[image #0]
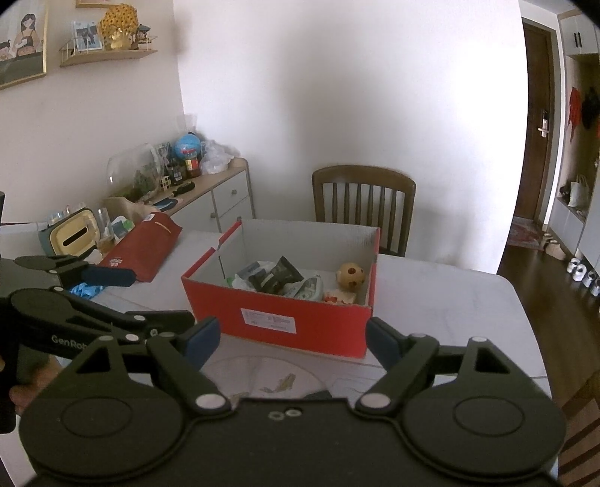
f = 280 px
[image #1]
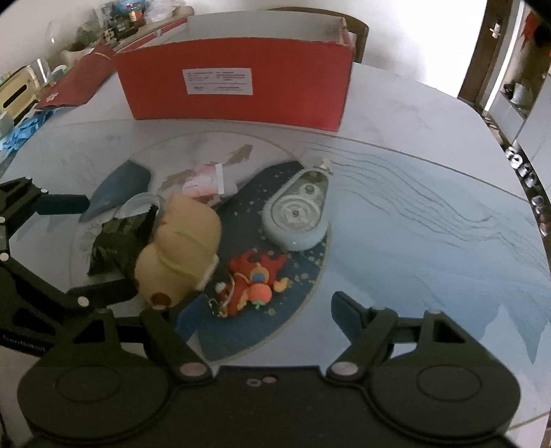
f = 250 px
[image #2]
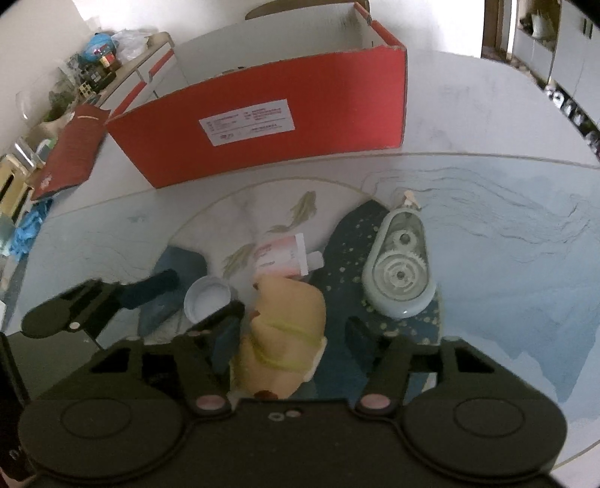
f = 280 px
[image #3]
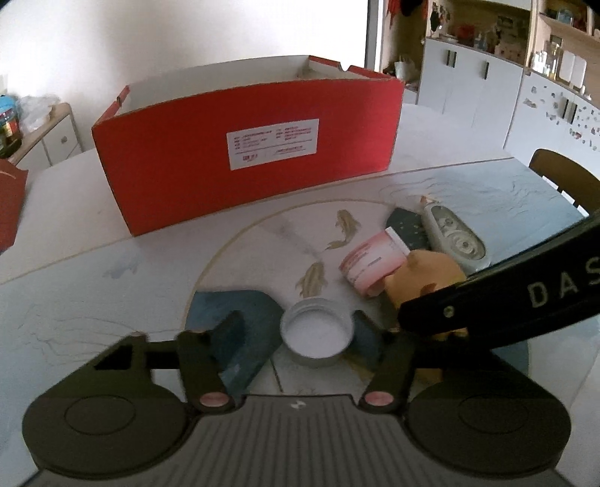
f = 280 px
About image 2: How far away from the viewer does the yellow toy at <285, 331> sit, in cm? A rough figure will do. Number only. 14
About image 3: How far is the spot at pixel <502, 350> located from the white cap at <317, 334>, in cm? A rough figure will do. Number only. 13
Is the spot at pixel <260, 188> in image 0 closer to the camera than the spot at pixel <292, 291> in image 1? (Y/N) N
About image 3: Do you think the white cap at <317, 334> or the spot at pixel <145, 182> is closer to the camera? white cap at <317, 334>
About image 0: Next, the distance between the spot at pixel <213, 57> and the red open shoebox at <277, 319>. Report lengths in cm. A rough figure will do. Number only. 129
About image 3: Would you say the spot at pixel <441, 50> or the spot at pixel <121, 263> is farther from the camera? spot at pixel <441, 50>
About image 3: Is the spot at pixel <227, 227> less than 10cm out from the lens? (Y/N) N
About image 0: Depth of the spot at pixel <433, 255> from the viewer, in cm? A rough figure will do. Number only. 123
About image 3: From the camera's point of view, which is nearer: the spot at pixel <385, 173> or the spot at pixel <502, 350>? spot at pixel <502, 350>
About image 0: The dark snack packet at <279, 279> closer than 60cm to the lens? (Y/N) Y
